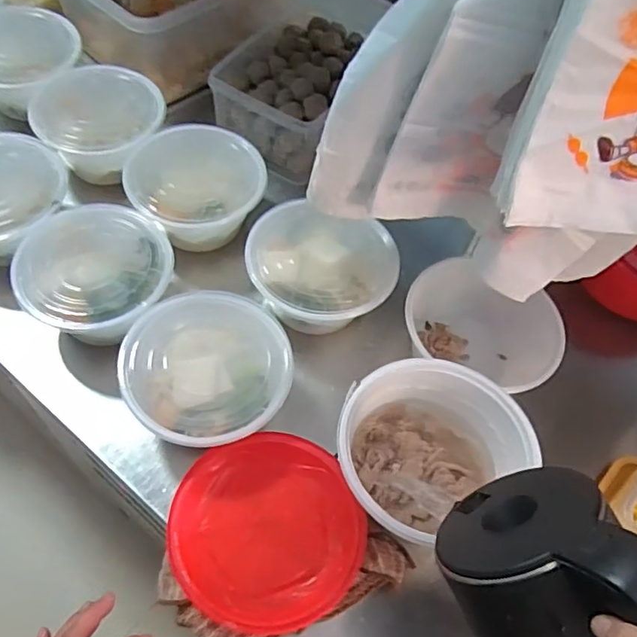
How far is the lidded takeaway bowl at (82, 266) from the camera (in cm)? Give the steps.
Edges: (10, 274), (173, 274)
Actual size ≈ 17.9 cm
Size in pixels = 173 − 10 = 163 px
Focal length ≈ 550 px
Depth = focal length × actual size ÷ size in pixels = 550 × 17.9 ÷ 163 = 60.4 cm
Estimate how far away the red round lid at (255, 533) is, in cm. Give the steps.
Edges: (266, 431), (266, 636)
Actual size ≈ 19.1 cm
Size in pixels = 636 − 431 = 205 px
Depth = focal length × actual size ÷ size in pixels = 550 × 19.1 ÷ 205 = 51.2 cm
